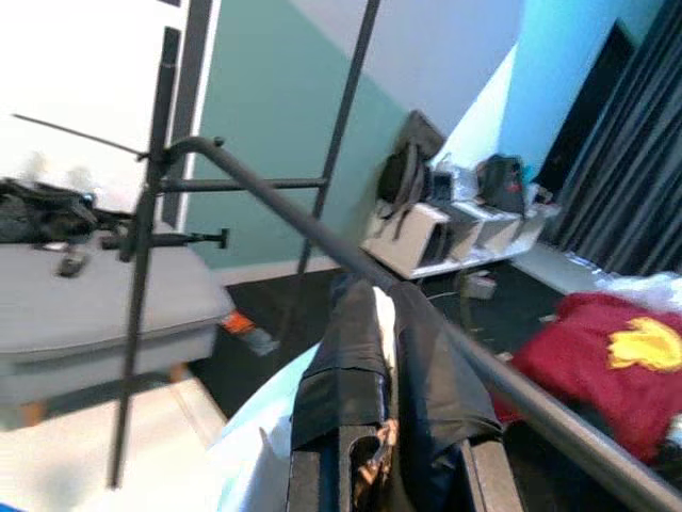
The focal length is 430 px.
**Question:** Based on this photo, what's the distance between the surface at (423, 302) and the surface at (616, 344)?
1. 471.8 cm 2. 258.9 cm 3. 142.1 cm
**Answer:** 3. 142.1 cm

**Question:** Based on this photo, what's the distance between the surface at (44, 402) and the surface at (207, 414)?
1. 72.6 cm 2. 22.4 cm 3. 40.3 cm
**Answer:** 3. 40.3 cm

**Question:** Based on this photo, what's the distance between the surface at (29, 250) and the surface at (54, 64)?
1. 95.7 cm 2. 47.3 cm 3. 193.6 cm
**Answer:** 2. 47.3 cm

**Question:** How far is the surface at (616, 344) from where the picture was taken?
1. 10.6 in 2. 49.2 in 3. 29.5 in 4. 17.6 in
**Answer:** 2. 49.2 in

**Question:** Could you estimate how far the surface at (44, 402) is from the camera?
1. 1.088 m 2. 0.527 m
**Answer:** 1. 1.088 m

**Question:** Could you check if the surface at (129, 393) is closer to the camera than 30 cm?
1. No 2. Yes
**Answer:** 1. No

